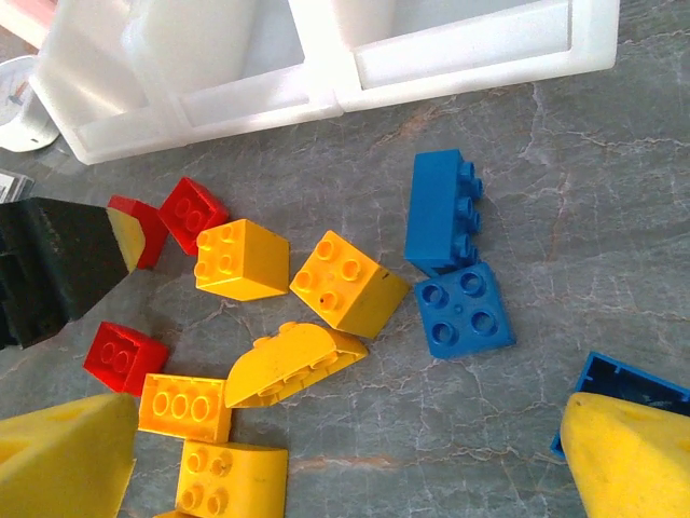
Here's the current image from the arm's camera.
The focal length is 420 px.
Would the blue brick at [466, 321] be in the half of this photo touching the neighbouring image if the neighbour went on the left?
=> no
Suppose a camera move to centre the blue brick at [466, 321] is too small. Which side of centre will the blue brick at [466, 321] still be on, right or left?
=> right
